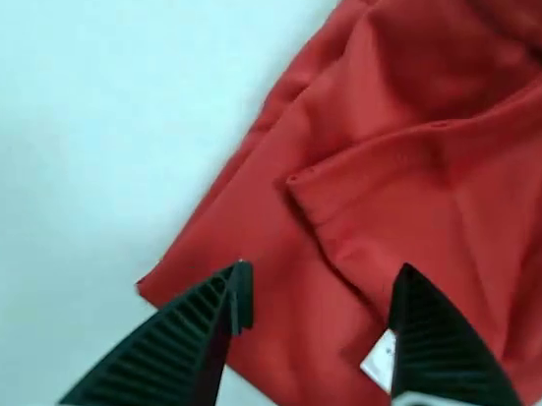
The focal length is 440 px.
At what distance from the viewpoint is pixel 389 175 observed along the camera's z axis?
0.173m

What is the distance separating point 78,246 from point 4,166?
49mm

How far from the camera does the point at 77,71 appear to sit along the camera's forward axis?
0.196m

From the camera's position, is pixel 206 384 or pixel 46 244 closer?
pixel 206 384

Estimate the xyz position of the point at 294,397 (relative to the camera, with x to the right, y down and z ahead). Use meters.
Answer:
(0.010, 0.084, 0.189)

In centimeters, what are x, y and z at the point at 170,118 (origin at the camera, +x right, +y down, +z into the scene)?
(-4.3, -3.6, 19.2)

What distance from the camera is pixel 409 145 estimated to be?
0.547 ft

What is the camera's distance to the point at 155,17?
0.188 meters

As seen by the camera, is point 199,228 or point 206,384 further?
point 199,228

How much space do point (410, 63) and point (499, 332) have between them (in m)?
0.109

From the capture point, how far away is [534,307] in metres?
0.168

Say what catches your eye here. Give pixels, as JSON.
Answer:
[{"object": "white label", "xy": [379, 360]}]

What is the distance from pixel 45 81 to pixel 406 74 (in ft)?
0.501

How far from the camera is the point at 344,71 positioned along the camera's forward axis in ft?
0.536

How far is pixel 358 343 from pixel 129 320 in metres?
0.106

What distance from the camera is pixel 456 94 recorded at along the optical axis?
0.552 ft

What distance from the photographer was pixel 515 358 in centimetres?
16.9
